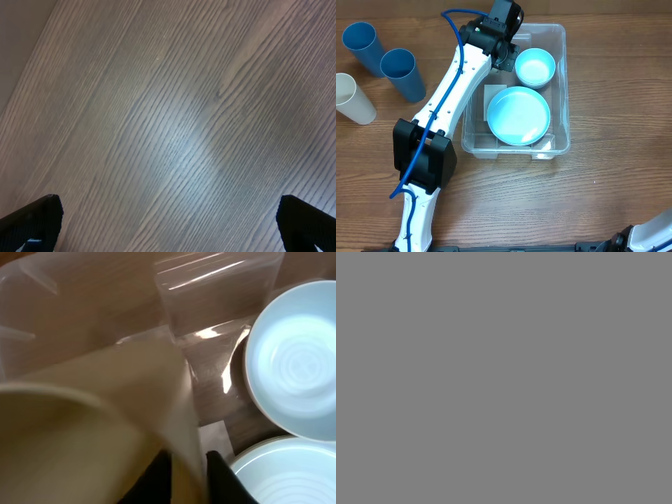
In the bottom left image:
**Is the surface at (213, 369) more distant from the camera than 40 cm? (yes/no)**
no

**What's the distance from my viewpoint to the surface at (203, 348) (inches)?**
The surface at (203, 348) appears at a camera distance of 9.5 in.

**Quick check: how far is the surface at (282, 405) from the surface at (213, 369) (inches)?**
As the crow flies, the surface at (282, 405) to the surface at (213, 369) is 3.0 in.

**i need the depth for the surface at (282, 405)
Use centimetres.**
Relative to the camera, the surface at (282, 405) sits at a depth of 19.4 cm.

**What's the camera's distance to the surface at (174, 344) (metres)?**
Along the camera's viewing axis, the surface at (174, 344) is 0.246 m out.

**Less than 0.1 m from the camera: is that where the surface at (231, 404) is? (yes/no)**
no

